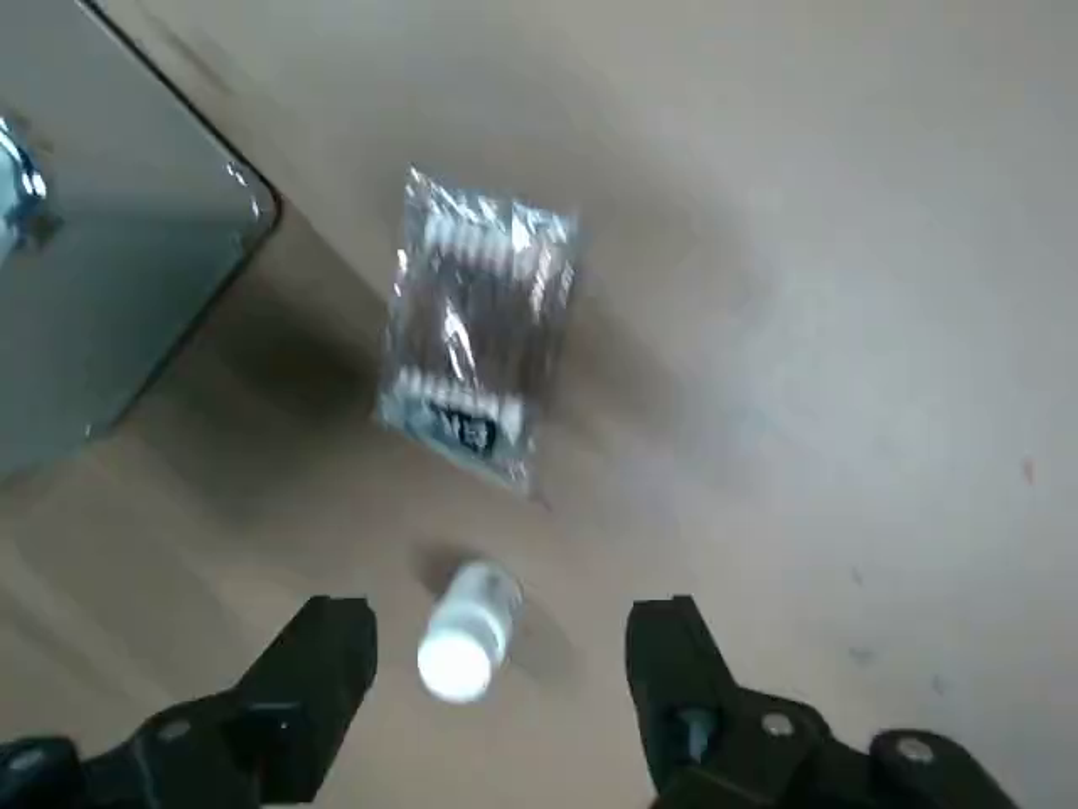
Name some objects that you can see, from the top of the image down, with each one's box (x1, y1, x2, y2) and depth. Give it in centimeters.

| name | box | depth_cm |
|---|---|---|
| gray metallic box | [0, 0, 276, 475] | 19.8 |
| cotton swab plastic packet | [377, 169, 578, 492] | 27.2 |
| small white bottle | [418, 561, 522, 705] | 24.8 |

